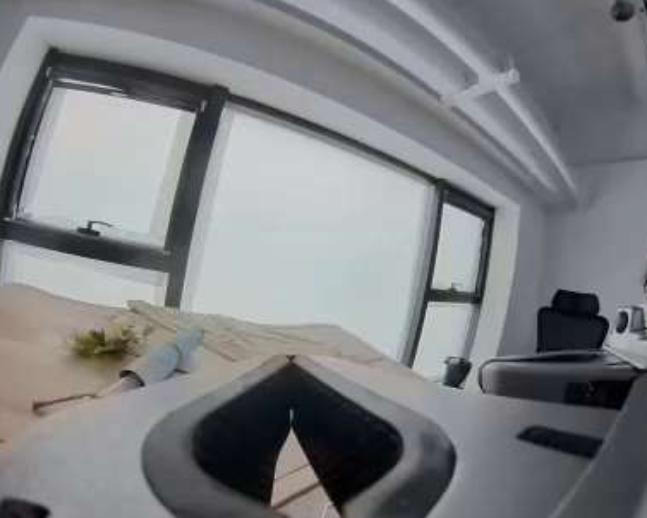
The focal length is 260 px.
> Depth estimate for point (66, 155), please. (in cm)
80.6
> Find the depth of point (369, 151). (in cm)
157.6
> Is the gap between the camera and point (174, 117) smaller than 42 centimeters?
no
> Check which of point (404, 72) and point (395, 321) is farther from the camera.
point (395, 321)
> Quick one: depth of point (98, 385) (cm)?
37.2
> Guess how far point (258, 304) is from the lens. (in cm)
139.9
> What distance is there between point (395, 321) and point (98, 385) (cm)?
186.8
